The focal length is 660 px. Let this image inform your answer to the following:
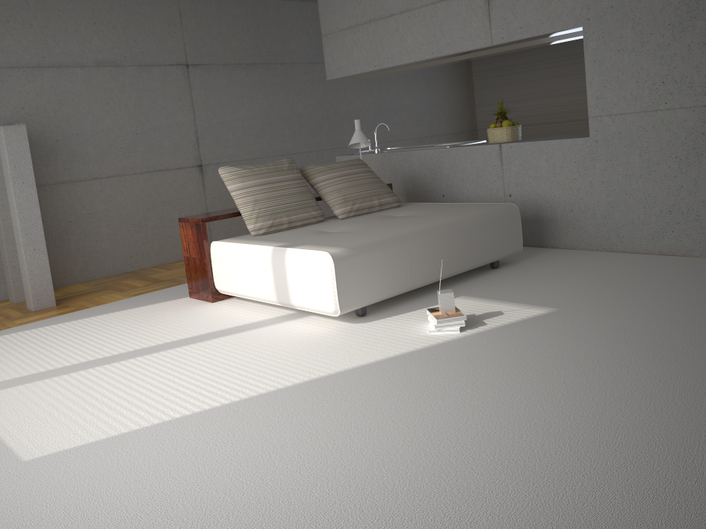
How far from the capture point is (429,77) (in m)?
10.6

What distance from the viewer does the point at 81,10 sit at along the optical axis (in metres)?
6.92

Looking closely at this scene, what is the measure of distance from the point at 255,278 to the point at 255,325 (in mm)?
443

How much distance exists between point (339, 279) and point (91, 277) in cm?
401

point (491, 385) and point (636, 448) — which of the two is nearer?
point (636, 448)

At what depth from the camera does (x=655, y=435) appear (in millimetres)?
2585

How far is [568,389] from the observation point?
10.1ft

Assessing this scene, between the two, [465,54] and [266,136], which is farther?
[266,136]

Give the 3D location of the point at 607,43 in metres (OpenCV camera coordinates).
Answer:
(2.13, -1.84, 5.40)

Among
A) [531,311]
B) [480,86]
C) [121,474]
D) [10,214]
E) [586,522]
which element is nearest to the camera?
[586,522]

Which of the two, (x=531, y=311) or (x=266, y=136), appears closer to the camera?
(x=531, y=311)

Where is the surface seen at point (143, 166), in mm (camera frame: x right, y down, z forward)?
(-2408, -1135, 7535)

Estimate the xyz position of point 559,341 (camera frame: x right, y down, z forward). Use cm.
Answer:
(115, 43, 372)

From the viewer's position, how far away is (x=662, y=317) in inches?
154

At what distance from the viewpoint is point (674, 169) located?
206 inches

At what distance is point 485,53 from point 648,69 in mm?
2039

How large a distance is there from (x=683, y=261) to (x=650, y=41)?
5.79ft

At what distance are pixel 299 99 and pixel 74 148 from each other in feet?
10.3

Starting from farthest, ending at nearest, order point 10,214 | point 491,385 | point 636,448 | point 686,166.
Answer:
point 10,214
point 686,166
point 491,385
point 636,448

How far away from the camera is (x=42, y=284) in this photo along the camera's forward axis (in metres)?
6.02

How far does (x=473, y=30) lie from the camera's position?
6.34 meters

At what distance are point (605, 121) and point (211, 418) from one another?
417 cm

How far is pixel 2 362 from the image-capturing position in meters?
4.53
